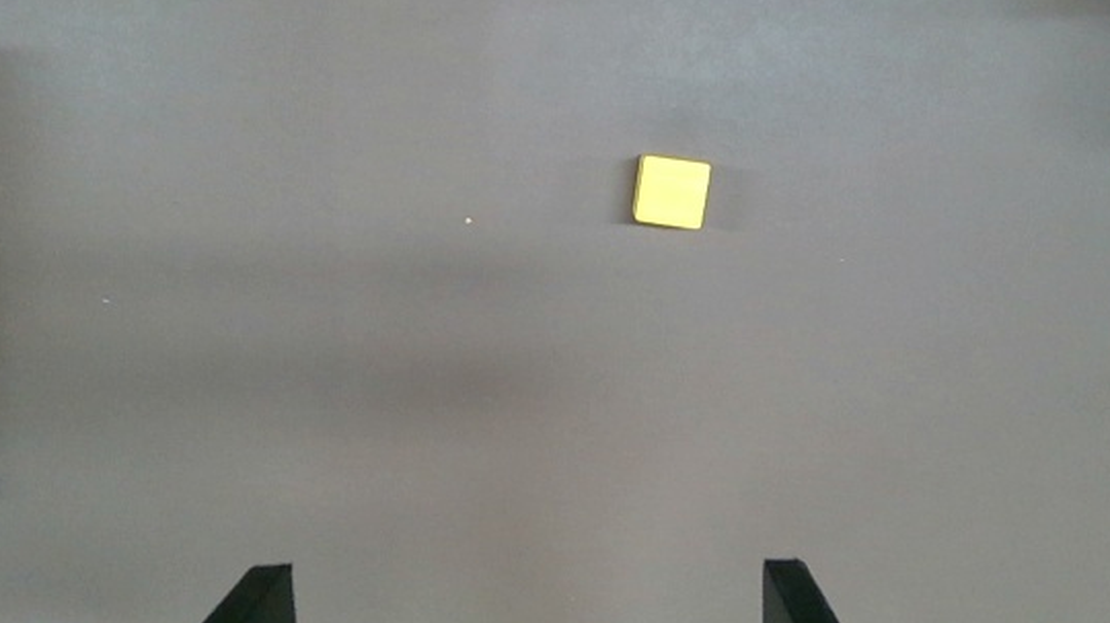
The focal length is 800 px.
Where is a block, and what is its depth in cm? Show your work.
Position in the image: (673, 192)
Edge pixels: (632, 187), (707, 198)
Apparent span = √((707 - 632)² + (198 - 187)²) = 76 px
Actual span ≈ 5.7 cm
Distance from the camera = focal length × actual span / apparent span = 800 × 5.7 / 76 = 60.0 cm
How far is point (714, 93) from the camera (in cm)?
62.5
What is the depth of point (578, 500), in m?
0.694
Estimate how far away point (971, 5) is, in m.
0.606
